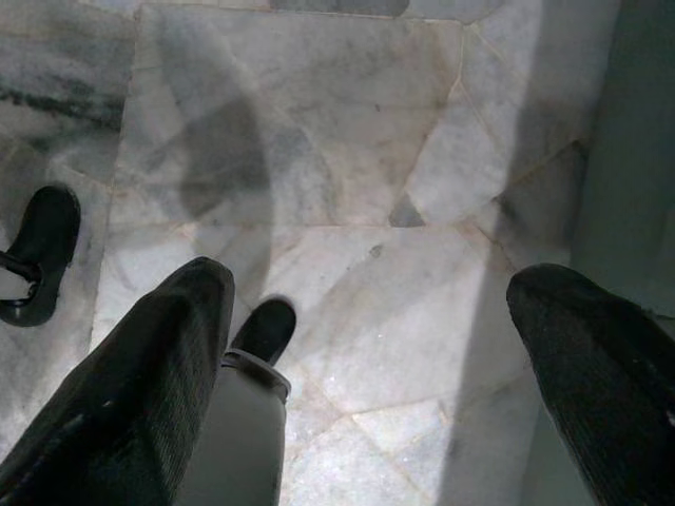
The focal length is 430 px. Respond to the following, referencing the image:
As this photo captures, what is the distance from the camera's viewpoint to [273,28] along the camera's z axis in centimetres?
60.9

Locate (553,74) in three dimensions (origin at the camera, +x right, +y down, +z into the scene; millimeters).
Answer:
(335, -275, 649)

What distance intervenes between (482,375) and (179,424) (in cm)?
65.9

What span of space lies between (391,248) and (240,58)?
35.3 centimetres

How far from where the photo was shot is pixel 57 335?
1.979 feet

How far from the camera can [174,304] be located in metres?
0.075

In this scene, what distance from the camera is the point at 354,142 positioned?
0.624 metres

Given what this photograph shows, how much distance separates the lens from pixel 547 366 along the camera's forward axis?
86 millimetres

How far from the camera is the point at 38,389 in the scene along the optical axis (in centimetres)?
59.9

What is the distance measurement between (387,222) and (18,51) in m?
0.569

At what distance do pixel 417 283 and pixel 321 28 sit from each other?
40.0 cm

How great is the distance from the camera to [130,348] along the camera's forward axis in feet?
0.210

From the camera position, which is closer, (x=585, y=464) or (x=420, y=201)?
(x=585, y=464)

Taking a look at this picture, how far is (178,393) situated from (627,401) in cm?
6.9

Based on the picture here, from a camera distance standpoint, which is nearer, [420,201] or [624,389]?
[624,389]

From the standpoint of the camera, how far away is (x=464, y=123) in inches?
25.17

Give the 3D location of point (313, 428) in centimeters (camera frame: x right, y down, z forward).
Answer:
(-3.4, 26.8, 64.5)

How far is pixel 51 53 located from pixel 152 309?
0.695 meters

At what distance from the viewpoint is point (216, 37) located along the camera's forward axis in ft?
1.987

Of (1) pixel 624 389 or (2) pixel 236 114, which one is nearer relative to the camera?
(1) pixel 624 389

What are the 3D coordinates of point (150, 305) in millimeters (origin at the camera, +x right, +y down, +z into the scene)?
(-33, 9, 75)
